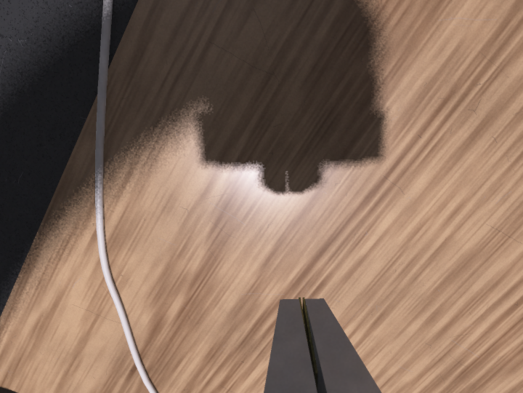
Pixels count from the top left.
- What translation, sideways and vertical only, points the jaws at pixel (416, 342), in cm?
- 8.9 cm right / 9.1 cm down
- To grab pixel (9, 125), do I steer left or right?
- Left
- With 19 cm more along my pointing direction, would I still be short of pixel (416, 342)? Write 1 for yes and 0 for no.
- 0
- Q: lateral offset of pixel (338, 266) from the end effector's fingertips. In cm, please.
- 3.3 cm right
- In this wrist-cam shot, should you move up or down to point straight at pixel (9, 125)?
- Up
